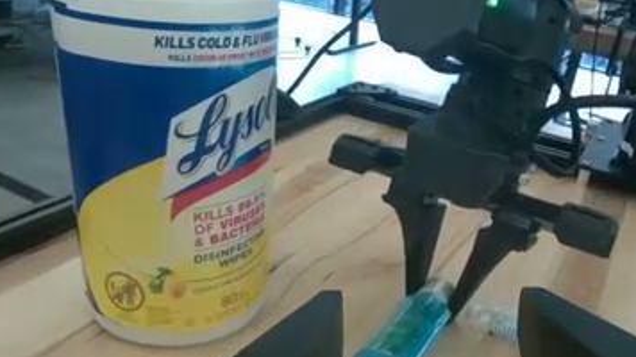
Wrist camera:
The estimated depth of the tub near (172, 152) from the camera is 0.282 meters.
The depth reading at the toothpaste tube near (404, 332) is 0.326 meters.
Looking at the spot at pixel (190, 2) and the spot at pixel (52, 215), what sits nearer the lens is the spot at pixel (190, 2).
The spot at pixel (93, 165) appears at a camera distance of 0.294 meters.
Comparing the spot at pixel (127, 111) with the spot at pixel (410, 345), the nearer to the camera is the spot at pixel (127, 111).
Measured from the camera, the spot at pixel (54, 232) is 0.433 meters away.
